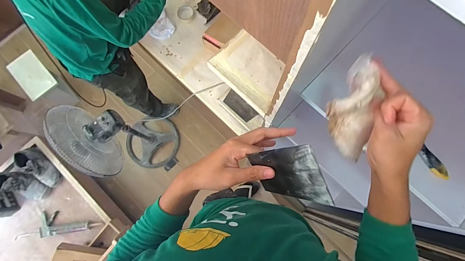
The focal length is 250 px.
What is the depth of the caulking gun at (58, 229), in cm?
136.8
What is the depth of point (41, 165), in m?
1.339
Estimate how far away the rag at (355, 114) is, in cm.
39.0
